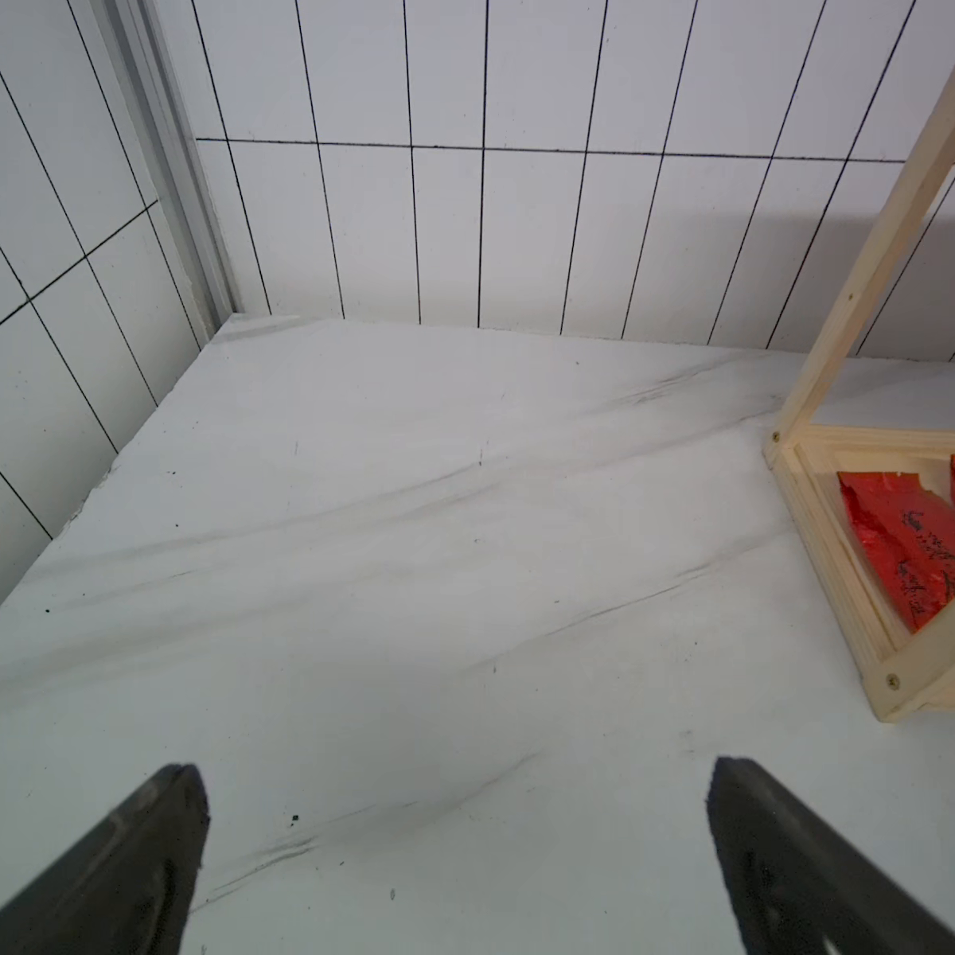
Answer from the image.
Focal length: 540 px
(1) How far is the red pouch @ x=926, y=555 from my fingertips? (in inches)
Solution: 11.1 in
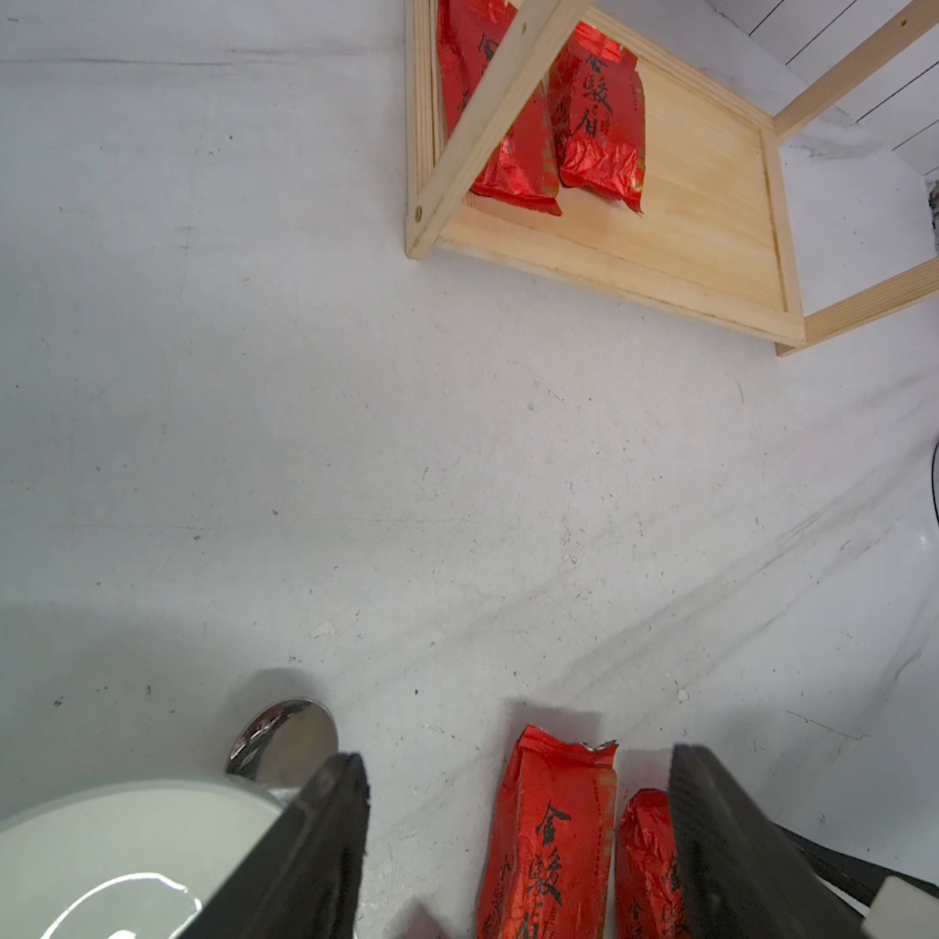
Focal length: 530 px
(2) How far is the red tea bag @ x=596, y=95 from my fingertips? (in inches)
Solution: 11.8 in
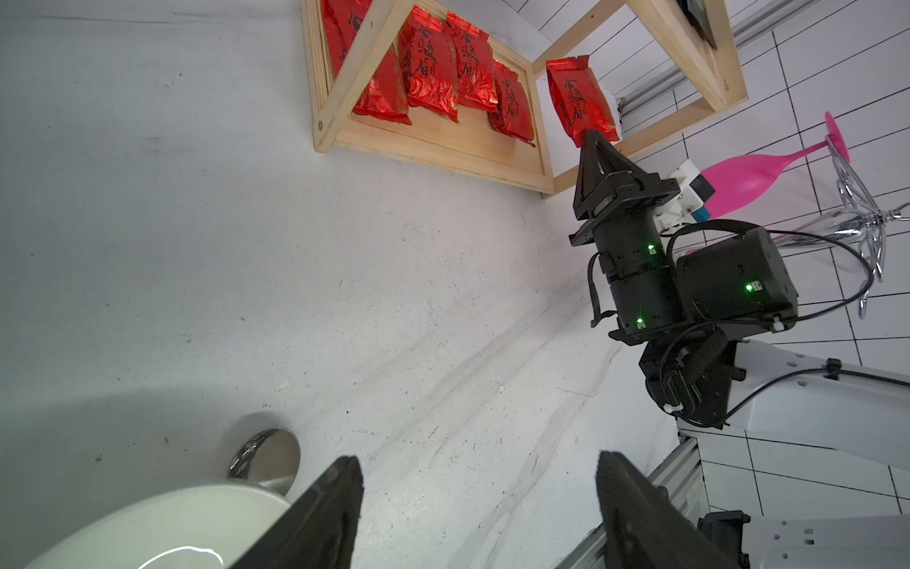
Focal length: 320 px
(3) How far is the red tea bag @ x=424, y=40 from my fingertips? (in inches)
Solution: 12.7 in
